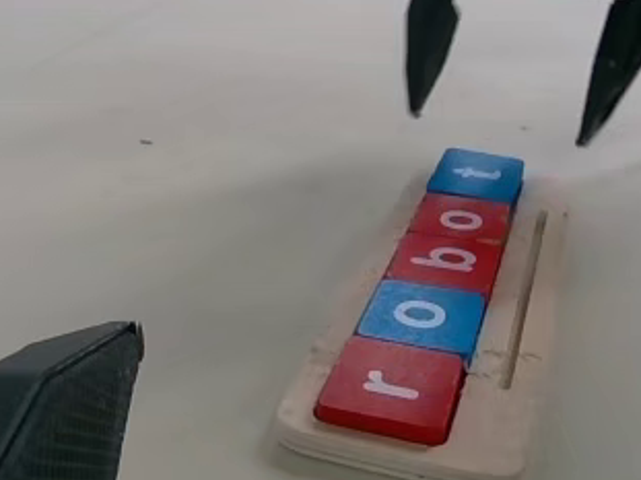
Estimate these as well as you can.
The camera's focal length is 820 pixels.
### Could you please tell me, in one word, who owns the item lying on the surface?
Unknown

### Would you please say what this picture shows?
It shows red and blue letter blocks spelling "robot" in a wooden tray on a pale surface, with dark gripper parts at the edges.

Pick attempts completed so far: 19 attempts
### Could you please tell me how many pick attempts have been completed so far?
So far, 19 attempts have been completed.

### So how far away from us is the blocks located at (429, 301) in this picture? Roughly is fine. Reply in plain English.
About 243 millimeters from the camera.

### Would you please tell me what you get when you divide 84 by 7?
It is 12.

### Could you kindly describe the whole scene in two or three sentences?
A light wooden tray with a narrow groove rests on a pale, mostly bare surface. It holds a row of five red and blue blocks with white letters that spell "robot". Two dark pointed tips reach in from the top, and another dark piece is visible at the lower left.

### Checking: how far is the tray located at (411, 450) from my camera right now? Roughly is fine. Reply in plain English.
About 196 millimeters from the camera.

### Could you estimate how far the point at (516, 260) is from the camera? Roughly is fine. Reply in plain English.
Around 276 millimeters.

